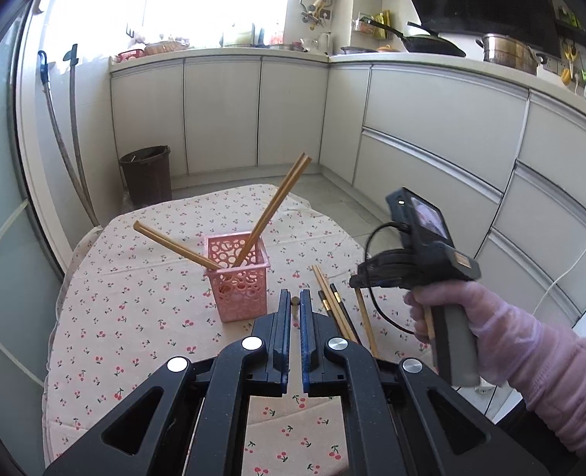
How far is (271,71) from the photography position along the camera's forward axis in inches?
41.58

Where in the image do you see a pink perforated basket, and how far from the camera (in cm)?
[239,282], 28.0 cm

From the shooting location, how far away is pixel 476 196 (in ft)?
1.892

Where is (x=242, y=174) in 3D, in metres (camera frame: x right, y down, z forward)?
(-0.301, -0.379, 1.373)

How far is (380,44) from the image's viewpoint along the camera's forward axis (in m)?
1.235

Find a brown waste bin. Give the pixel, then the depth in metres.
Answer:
[148, 176], 0.884 metres

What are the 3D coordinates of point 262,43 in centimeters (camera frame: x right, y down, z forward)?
(-23.1, -139.8, 129.3)

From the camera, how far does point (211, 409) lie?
0.151 ft

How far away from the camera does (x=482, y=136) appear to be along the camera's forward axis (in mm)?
501

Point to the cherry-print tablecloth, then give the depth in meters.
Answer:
(142, 296), 0.334 meters

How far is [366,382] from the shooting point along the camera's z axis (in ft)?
0.188

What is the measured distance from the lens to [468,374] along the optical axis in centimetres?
13.6

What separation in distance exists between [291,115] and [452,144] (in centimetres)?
91.9

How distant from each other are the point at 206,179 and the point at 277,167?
1.429 feet

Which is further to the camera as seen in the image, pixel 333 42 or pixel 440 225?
pixel 333 42

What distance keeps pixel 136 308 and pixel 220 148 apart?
110.5 cm

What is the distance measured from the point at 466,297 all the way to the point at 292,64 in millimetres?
1362

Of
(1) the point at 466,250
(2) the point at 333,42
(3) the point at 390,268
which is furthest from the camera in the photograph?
(2) the point at 333,42

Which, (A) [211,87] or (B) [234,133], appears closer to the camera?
(A) [211,87]

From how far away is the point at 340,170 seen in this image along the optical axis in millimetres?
1296
